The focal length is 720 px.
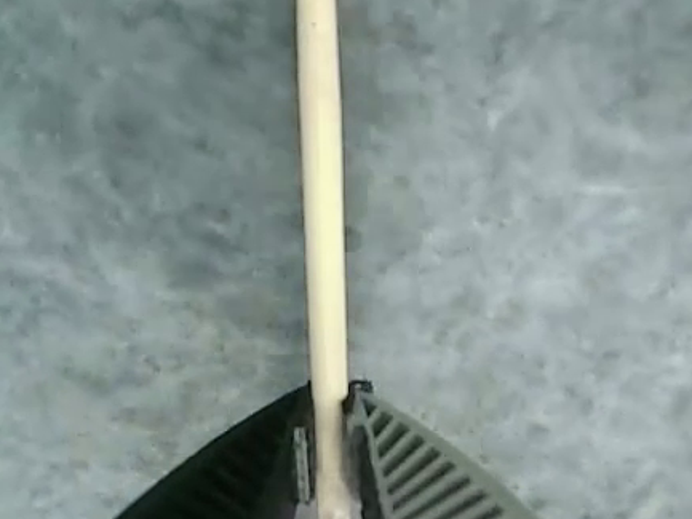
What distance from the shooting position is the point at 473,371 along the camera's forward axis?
131 mm

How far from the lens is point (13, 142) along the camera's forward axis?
120 mm

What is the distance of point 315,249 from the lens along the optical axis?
0.12 meters

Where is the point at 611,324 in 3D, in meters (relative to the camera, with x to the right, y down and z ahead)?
(0.046, 0.011, 0.124)

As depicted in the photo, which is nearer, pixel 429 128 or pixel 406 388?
pixel 429 128

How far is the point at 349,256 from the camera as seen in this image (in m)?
0.12

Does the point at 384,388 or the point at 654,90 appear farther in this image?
the point at 384,388

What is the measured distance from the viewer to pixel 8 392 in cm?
14.4

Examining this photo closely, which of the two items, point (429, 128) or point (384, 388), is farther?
point (384, 388)

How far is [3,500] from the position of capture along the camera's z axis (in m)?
0.16

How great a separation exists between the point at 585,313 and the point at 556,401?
0.063 ft

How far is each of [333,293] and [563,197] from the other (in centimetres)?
4.1

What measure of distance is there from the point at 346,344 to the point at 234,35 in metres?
0.06

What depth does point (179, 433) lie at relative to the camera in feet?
0.48

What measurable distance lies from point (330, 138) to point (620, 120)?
4.3cm

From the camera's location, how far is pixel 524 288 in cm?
12.2

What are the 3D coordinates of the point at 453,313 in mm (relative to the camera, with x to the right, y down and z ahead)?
(19, 10, 126)

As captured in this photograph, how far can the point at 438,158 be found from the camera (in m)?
0.11

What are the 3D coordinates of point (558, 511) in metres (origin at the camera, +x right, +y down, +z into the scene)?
(0.043, 0.052, 0.145)

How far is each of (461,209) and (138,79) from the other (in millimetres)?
54
